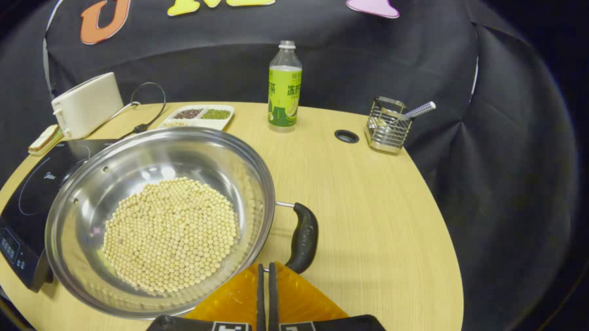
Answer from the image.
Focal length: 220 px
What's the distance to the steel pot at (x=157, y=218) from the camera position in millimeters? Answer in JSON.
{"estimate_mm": 216}
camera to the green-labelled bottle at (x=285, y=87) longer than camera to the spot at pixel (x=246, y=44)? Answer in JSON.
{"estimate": false}
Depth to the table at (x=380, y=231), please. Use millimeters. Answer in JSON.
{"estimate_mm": 256}
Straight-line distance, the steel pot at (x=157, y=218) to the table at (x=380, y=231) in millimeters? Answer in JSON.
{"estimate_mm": 294}
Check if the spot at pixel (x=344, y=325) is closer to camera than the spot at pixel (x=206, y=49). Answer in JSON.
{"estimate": true}
